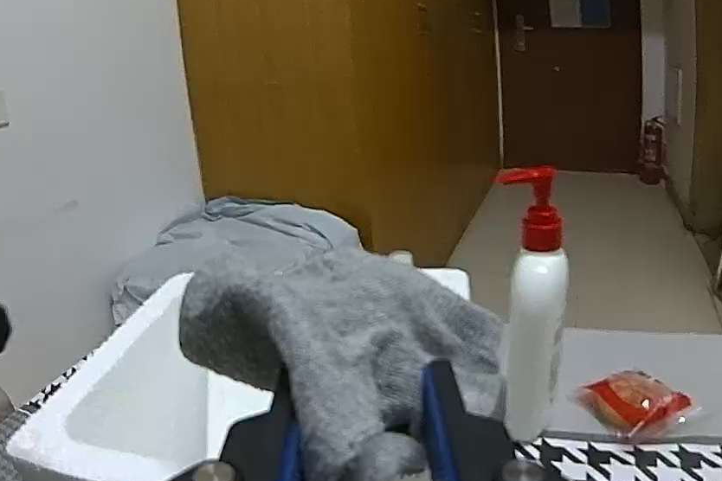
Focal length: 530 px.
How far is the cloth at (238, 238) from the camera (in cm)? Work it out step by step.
Physical span ~ 62.3 cm
Edges: (116, 277), (325, 211)
Span in the image = sqrt((325 - 116)**2 + (277 - 211)**2) = 219 px
Depth = focal length * physical span / span in the image = 530 * 62.3 / 219 = 150.8 cm
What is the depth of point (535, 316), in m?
0.33
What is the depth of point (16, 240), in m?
1.06
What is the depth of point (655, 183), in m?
3.25
